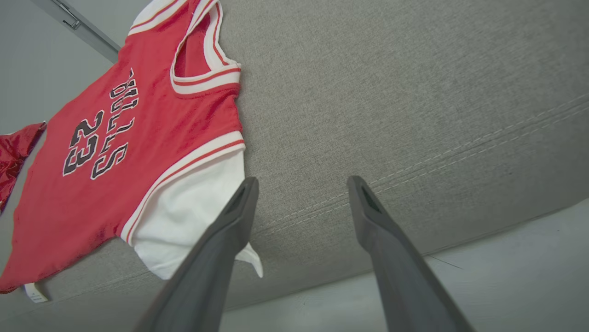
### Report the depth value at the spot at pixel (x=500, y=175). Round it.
Roughly 14 centimetres.

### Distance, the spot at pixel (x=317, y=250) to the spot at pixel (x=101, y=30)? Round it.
The distance is about 92 centimetres.

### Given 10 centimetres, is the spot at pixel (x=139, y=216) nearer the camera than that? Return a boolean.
False

